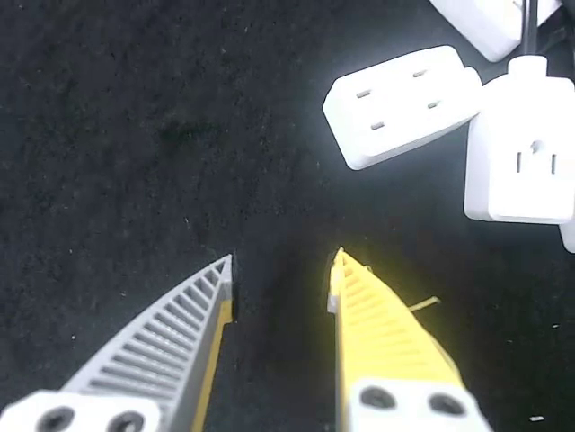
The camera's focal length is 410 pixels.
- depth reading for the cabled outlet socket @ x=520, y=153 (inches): 5
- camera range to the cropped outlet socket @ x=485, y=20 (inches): 6
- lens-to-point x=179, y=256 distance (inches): 6
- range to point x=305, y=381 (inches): 6
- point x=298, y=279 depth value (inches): 6
